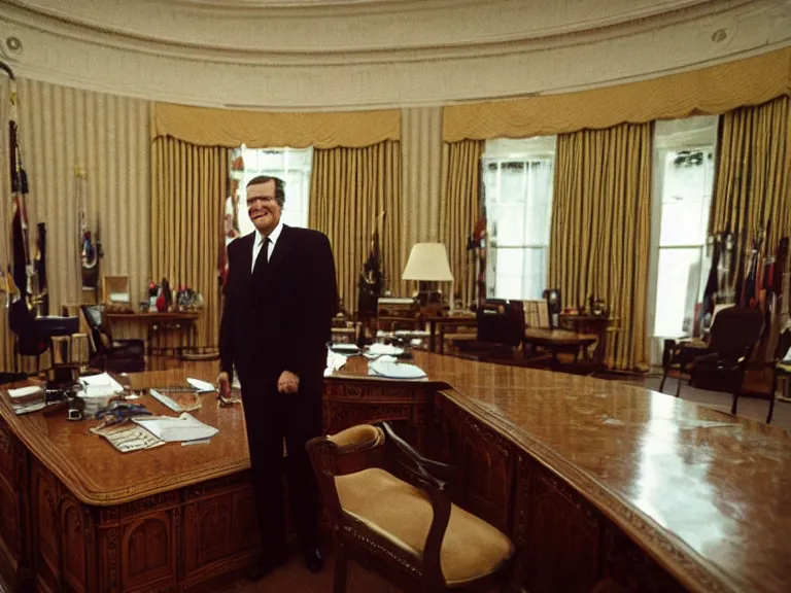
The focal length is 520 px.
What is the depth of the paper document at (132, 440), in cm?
204.9
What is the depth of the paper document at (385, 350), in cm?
334.0
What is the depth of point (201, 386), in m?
2.947
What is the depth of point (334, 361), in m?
3.036
